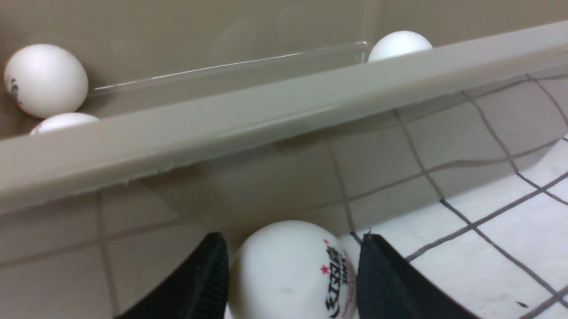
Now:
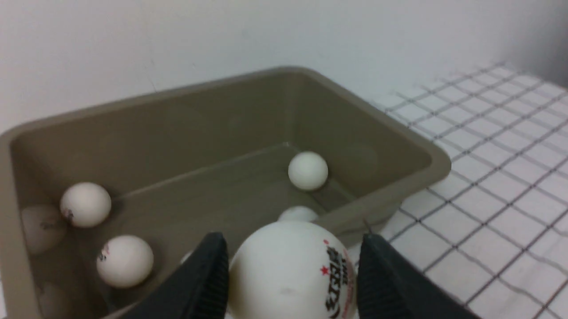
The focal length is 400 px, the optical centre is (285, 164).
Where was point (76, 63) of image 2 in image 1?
out of view
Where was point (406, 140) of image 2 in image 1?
out of view
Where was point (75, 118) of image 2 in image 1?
out of view
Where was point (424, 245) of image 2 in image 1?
out of view
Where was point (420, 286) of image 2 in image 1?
on the gripper
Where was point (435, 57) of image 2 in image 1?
out of view
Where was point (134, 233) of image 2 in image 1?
hidden
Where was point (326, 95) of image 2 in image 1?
out of view
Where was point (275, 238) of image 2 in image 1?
moved
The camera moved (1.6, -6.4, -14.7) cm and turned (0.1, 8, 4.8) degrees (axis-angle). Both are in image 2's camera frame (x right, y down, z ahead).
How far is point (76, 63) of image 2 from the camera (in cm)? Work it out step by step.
In image 1: out of view, so can't triangulate
Depth: about 31.5 cm
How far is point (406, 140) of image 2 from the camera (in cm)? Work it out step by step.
In image 1: out of view, so can't triangulate
Depth: about 32.6 cm
